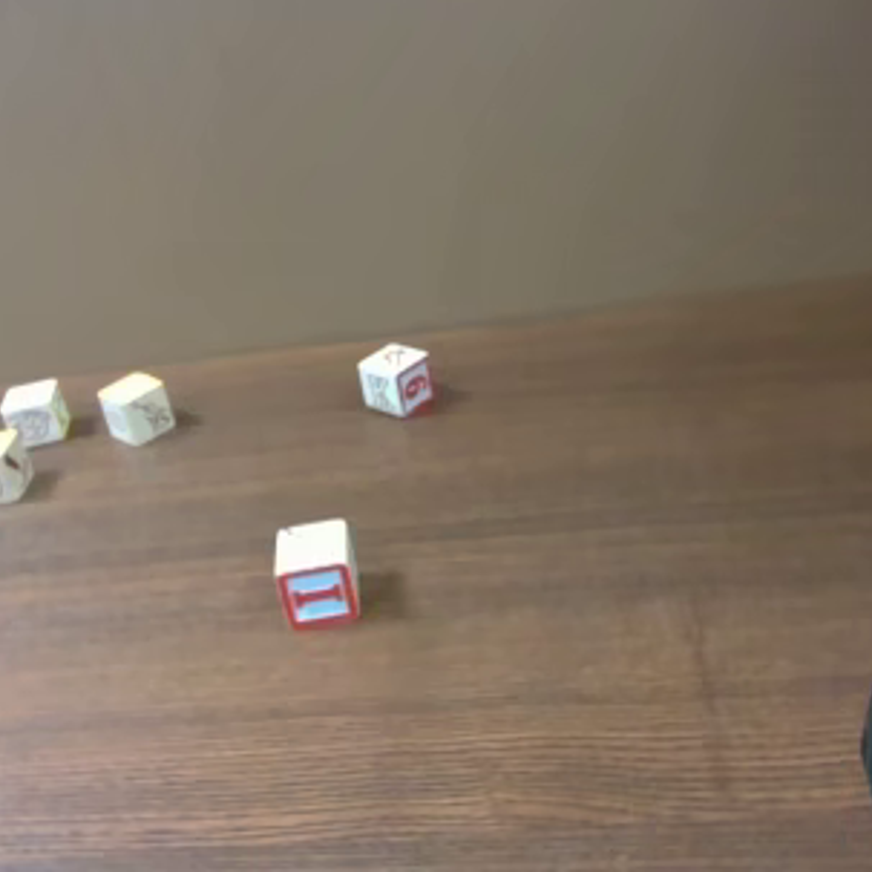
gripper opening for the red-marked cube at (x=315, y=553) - 0.03 m
